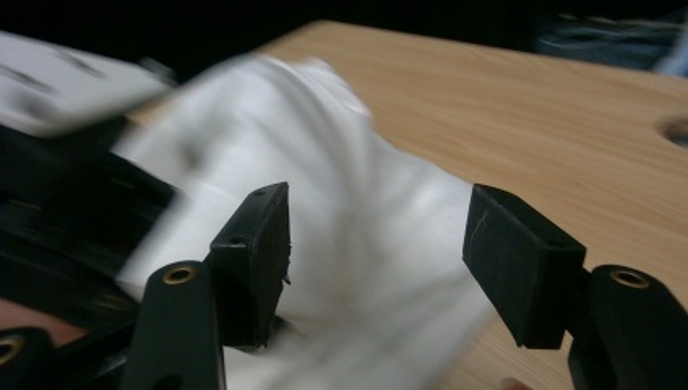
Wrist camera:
What's the camera's distance to the spot at pixel (619,208)?
[A] 0.229 m
[B] 1.106 m
[C] 0.504 m
[A] 0.229 m
What's the camera's distance to the spot at pixel (432,187)?
[A] 0.264 m
[B] 0.566 m
[C] 1.214 m
[A] 0.264 m
What's the camera's distance to the spot at pixel (643,368)?
[A] 0.114 m
[B] 0.073 m
[C] 0.047 m
[C] 0.047 m
What's the camera's distance to the spot at pixel (633,156)?
[A] 0.121 m
[B] 0.261 m
[B] 0.261 m
What's the camera's distance to the spot at pixel (547,273)?
[A] 0.221 m
[B] 0.037 m
[C] 0.067 m
[D] 0.122 m
[C] 0.067 m
What's the camera's distance to the spot at pixel (26,121)?
[A] 0.058 m
[B] 0.120 m
[C] 0.519 m
[D] 0.249 m
[B] 0.120 m
Estimate the true distance between the spot at pixel (648,38) and the spot at pixel (643,368).
[A] 3.142 m
[B] 2.159 m
[B] 2.159 m
What distance is the spot at pixel (648,38) from the camera at?
[A] 0.812 m
[B] 1.581 m
[B] 1.581 m
